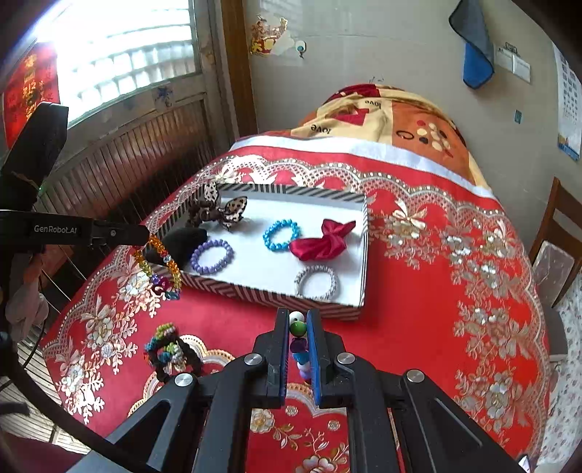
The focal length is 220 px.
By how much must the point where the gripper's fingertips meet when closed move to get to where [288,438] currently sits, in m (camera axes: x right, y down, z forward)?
(-0.005, 0.135, 0.033)

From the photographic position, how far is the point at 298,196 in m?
0.40

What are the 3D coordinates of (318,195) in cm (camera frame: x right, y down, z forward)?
(4.6, -11.2, 38.9)

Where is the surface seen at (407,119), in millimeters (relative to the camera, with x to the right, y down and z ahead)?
(332, -404, 499)

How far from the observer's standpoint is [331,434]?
0.16 meters

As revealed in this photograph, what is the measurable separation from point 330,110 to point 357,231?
1.544ft

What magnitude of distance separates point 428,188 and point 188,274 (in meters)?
0.46

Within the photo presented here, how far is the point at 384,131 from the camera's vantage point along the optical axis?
46.3 cm

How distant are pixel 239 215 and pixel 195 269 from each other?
0.356ft

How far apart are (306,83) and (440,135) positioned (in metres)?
0.50

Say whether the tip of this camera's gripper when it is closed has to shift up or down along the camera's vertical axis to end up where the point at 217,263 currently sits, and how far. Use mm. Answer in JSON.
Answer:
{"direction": "up", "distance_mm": 29}

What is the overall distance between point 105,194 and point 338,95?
751 millimetres

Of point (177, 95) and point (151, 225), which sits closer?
point (151, 225)

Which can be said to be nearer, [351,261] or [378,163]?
[351,261]

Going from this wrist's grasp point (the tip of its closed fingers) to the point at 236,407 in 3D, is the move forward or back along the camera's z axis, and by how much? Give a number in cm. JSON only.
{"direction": "back", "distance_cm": 8.0}

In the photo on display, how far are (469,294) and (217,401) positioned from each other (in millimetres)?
345

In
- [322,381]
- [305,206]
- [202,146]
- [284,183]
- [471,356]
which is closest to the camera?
[322,381]

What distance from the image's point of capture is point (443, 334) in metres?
0.22

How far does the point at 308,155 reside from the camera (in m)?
0.48

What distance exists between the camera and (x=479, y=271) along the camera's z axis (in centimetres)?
27.6

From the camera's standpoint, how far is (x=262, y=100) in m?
0.74

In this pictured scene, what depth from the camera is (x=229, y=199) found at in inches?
17.24

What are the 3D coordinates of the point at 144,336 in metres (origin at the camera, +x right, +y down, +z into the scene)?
(-0.199, 0.105, 0.240)

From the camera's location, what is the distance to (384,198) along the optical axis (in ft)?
1.32

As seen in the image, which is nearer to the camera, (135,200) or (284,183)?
(284,183)

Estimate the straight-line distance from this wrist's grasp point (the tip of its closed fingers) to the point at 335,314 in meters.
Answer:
0.12

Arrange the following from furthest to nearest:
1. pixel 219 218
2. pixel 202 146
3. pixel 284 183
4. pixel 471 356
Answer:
pixel 202 146 → pixel 284 183 → pixel 219 218 → pixel 471 356
